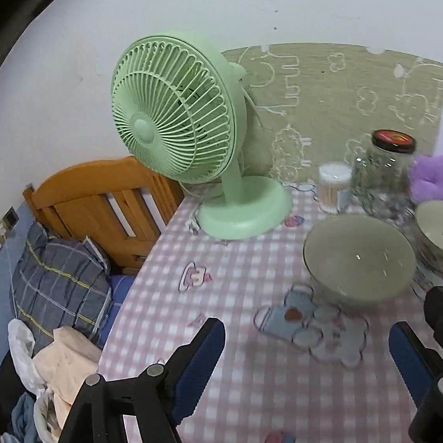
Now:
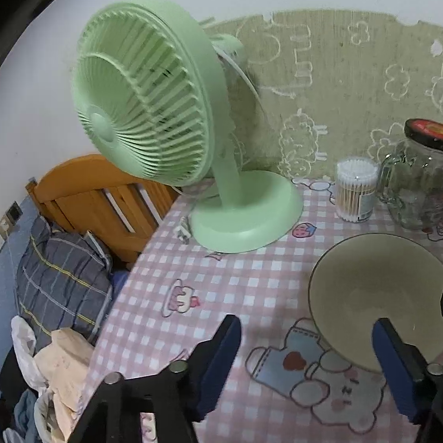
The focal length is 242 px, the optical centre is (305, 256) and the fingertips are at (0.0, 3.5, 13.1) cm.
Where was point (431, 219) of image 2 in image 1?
[396, 208]
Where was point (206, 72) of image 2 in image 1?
[232, 89]
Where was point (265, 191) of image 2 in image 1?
[262, 191]
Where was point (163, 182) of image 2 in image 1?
[185, 179]
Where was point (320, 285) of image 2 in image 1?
[313, 253]
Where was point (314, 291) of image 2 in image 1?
[308, 257]
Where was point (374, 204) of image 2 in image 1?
[349, 198]
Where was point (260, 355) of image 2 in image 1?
[265, 312]
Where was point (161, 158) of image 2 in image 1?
[193, 156]
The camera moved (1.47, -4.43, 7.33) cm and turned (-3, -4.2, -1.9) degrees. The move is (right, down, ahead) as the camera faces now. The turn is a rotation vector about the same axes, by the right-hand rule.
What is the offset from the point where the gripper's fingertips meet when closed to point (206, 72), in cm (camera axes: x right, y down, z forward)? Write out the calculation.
Match in image 1: (232, 89)
Lens distortion: too large to triangulate
Depth by eye ≈ 11.2 cm
Right of the camera ≈ -6.3 cm
Down from the camera ≈ -11.8 cm
From the fingertips = (right, down, depth) − fingertips = (-6.3, -11.8, 11.2) − (0.0, 3.5, 13.1) = (-6.3, -15.3, -1.9) cm
Between the fingers? no
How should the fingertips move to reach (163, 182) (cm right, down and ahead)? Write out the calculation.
Match in image 1: (185, 179)
Lens distortion: too large to triangulate
Depth by eye ≈ 21.4 cm
Right of the camera ≈ -14.9 cm
Down from the camera ≈ -7.8 cm
From the fingertips = (right, down, depth) − fingertips = (-14.9, -7.8, 21.4) − (0.0, 3.5, 13.1) = (-14.9, -11.3, 8.3) cm
Between the fingers? no
